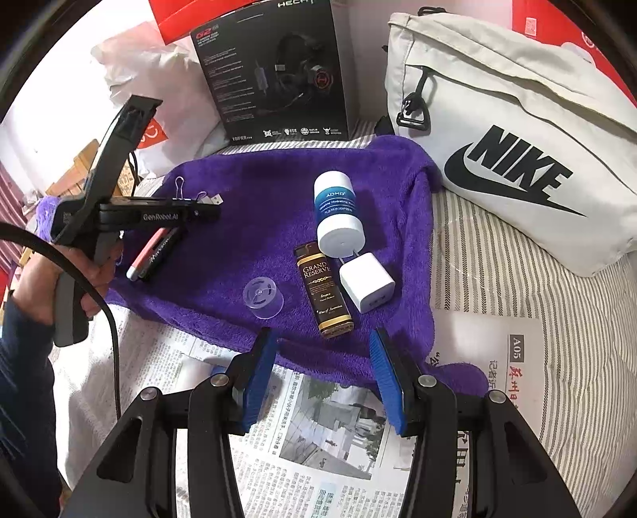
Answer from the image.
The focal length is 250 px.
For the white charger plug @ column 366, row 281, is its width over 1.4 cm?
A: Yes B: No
A
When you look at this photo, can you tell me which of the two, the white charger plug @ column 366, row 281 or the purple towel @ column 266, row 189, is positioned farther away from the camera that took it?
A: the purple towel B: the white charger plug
A
